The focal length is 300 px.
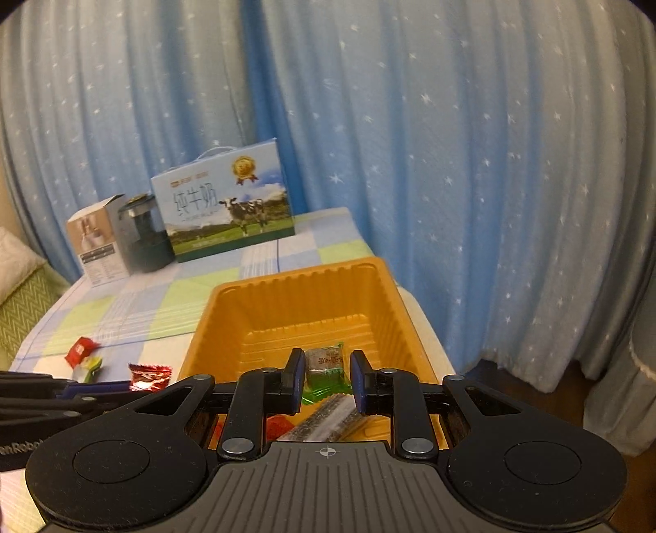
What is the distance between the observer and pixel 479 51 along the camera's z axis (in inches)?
20.69

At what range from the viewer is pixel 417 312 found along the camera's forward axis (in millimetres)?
375

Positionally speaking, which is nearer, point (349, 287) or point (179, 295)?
point (349, 287)

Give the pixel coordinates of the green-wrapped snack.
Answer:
(325, 363)

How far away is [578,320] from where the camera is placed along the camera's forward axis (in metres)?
0.74

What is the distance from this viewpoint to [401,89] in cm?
61.8

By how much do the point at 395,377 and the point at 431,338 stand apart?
0.849ft

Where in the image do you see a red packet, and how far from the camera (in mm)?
(79, 351), 372 mm

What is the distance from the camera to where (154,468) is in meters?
0.04

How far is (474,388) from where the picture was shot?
81 millimetres

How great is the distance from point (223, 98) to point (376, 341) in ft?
2.19

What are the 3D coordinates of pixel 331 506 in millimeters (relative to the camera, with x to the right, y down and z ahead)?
(1, 37, 41)

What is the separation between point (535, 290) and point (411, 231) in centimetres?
48.4

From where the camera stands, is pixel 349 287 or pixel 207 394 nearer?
pixel 207 394

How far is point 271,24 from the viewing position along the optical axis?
1.738 ft

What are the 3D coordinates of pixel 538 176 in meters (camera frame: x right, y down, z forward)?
(0.600, -0.303, 0.684)

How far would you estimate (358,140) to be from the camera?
2.305ft

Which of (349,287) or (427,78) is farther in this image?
(427,78)

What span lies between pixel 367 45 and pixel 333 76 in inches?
4.65
